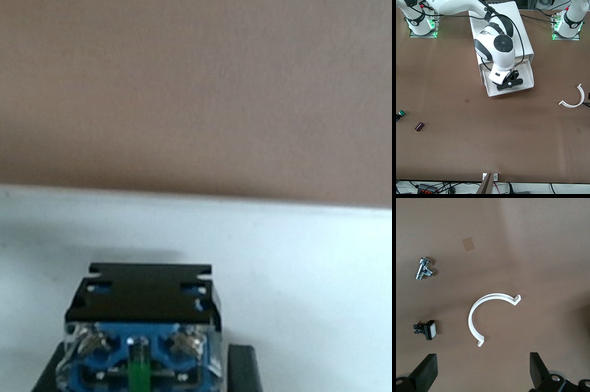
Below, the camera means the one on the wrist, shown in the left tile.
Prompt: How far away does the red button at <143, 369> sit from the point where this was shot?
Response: roughly 5.0 inches

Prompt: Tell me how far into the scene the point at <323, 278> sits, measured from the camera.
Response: roughly 8.1 inches

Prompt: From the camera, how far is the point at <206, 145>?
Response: roughly 12.2 inches

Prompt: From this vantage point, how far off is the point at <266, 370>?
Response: roughly 8.4 inches

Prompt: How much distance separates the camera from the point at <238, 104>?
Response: roughly 12.0 inches

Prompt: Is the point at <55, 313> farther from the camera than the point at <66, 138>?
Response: no

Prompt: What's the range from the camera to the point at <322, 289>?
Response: roughly 8.1 inches

